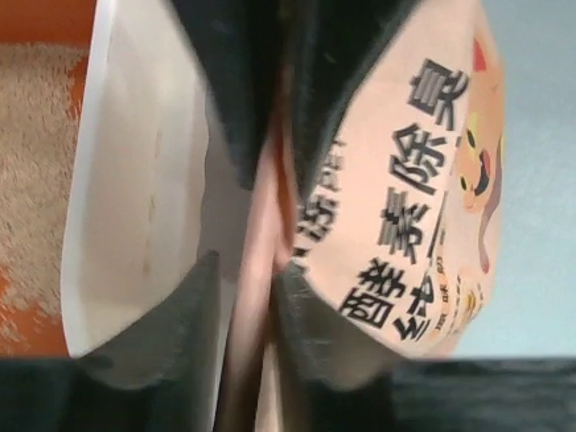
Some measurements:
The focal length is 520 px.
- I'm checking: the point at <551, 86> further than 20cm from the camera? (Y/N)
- Y
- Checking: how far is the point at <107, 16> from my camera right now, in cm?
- 25.7cm
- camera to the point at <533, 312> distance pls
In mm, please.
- 373mm
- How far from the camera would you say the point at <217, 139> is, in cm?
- 39.5cm
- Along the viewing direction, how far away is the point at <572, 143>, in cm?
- 38.4cm
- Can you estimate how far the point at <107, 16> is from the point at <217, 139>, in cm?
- 15.0cm
